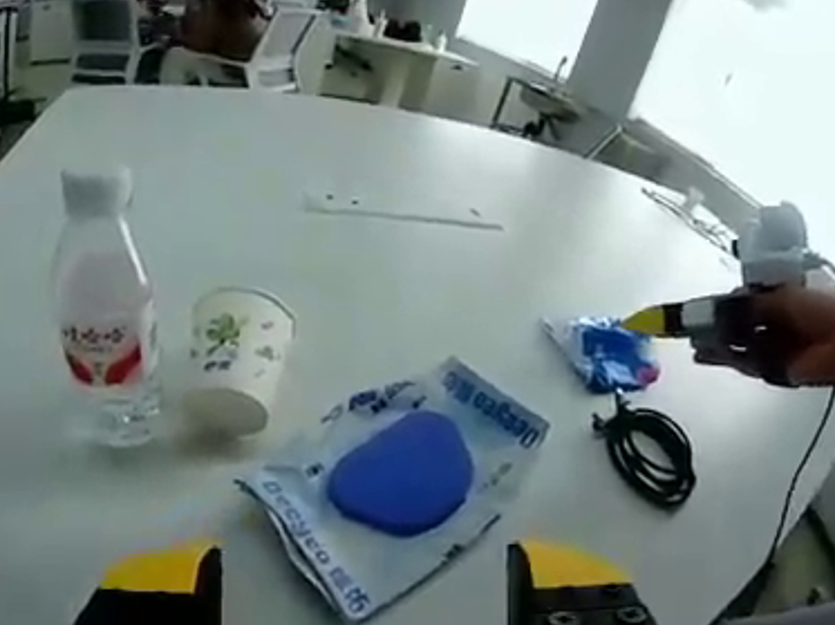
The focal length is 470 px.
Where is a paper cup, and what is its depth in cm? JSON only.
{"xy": [245, 325], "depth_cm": 28.6}
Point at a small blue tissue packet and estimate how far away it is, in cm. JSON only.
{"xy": [413, 464], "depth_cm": 29.9}
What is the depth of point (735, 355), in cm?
30.6
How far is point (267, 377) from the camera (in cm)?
27.9
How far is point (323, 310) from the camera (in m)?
0.412
